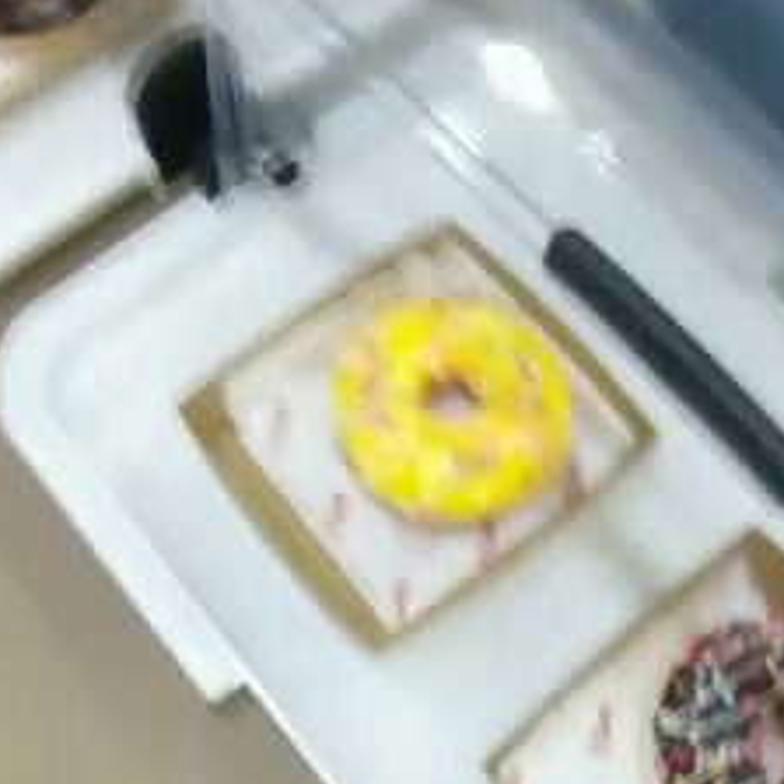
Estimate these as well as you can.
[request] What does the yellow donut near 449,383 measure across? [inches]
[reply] 3in
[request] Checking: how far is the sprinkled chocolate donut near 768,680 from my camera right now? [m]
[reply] 0.43m
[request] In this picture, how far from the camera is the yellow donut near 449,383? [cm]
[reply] 49cm
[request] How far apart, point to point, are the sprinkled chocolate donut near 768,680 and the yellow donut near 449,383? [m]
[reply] 0.17m
